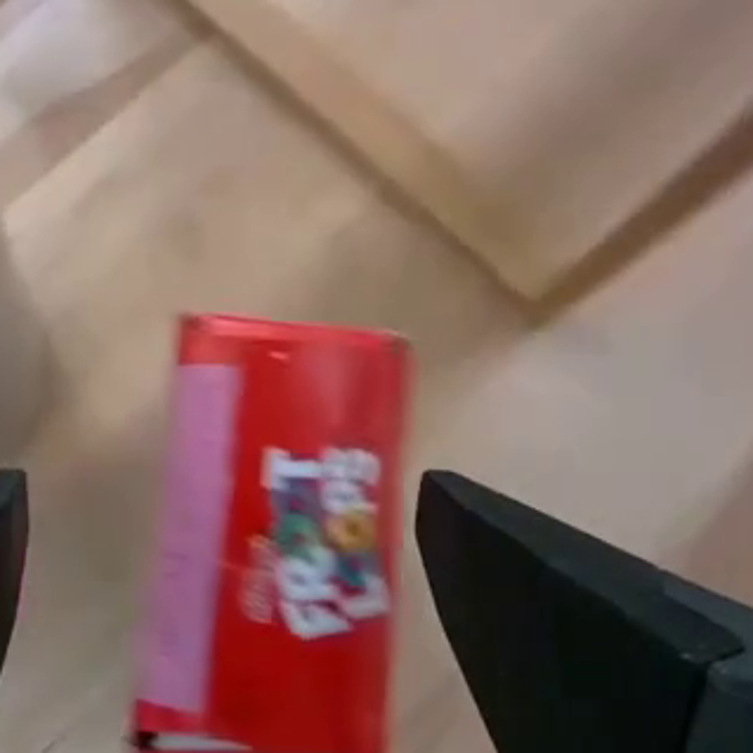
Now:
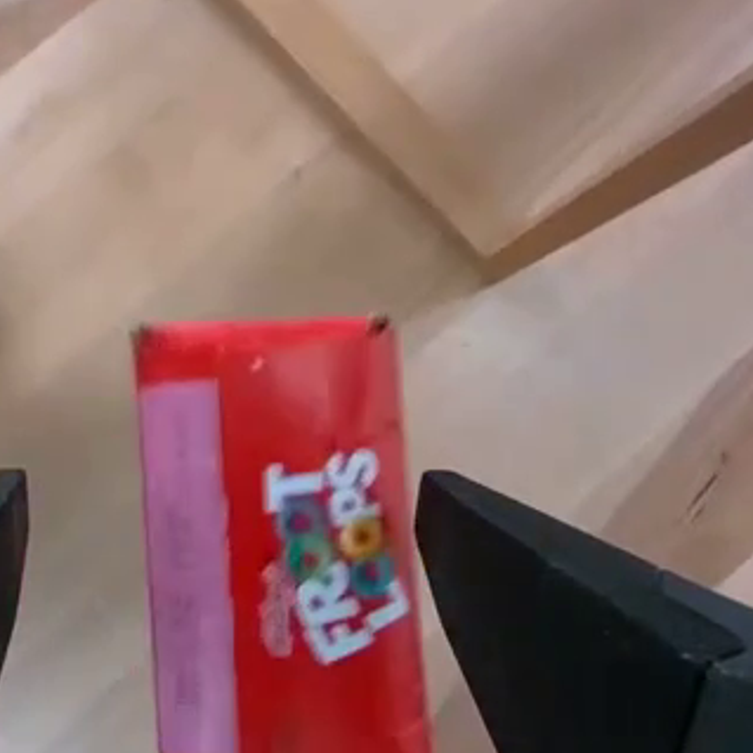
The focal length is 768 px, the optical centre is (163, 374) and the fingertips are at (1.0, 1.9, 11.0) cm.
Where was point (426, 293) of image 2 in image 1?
[474, 338]
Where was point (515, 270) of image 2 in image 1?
[561, 313]
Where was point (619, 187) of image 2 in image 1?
[654, 223]
